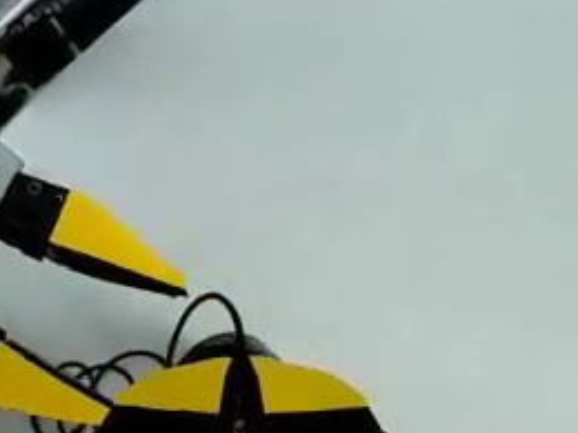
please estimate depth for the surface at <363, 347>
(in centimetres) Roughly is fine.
16cm.
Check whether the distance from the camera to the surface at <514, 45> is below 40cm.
yep
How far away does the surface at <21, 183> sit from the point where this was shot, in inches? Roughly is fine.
About 6in.
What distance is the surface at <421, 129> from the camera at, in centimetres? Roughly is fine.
Its depth is about 21cm.
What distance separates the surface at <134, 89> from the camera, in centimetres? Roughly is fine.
Depth: 39cm.
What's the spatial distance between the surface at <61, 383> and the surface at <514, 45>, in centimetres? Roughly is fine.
Close to 25cm.
